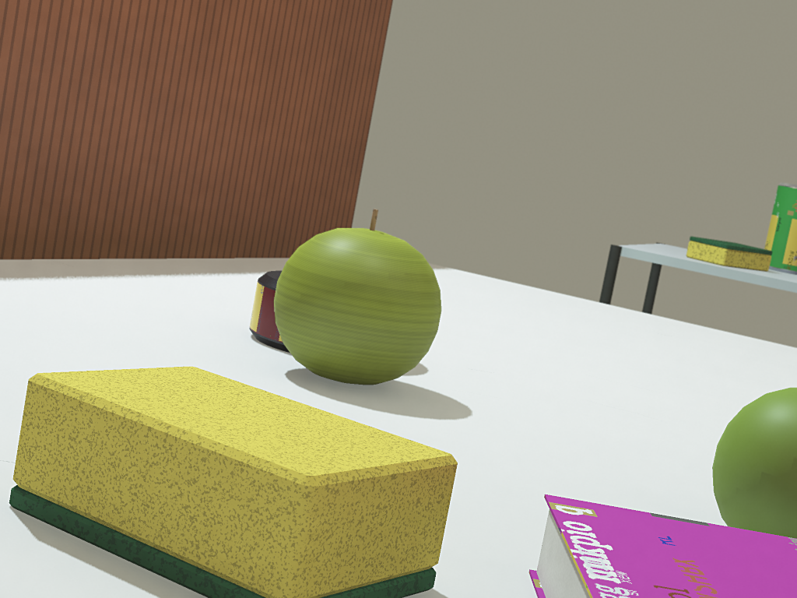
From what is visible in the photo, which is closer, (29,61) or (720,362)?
(29,61)

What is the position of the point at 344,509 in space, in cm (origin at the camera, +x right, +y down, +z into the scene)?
(-1.3, 5.2, 35.8)

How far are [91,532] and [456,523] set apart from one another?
137 millimetres

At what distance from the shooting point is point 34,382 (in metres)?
0.400

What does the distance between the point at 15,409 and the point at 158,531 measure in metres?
0.167

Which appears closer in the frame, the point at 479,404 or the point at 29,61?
the point at 479,404

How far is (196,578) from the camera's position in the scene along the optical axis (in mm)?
364

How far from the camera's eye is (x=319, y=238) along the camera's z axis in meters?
0.675

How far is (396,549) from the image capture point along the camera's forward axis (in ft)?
1.252

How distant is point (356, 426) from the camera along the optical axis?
1.352 ft

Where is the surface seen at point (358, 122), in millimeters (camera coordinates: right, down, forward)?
(-39, -173, 1404)

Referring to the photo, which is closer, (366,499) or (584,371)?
(366,499)

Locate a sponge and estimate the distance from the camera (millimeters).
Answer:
(231, 485), 358 millimeters

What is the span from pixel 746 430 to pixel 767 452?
0.53 inches

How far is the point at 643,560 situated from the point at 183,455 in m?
0.124

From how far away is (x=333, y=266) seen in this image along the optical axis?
65.6cm

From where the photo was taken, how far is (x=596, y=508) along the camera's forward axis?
1.403 feet

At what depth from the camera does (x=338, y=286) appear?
2.139ft
